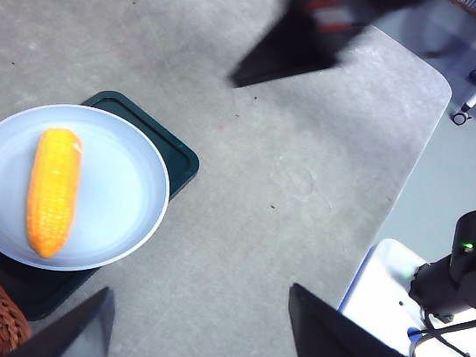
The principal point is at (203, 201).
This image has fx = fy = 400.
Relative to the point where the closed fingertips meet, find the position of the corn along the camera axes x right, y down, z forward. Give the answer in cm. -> (-14.6, -4.1, 26.4)
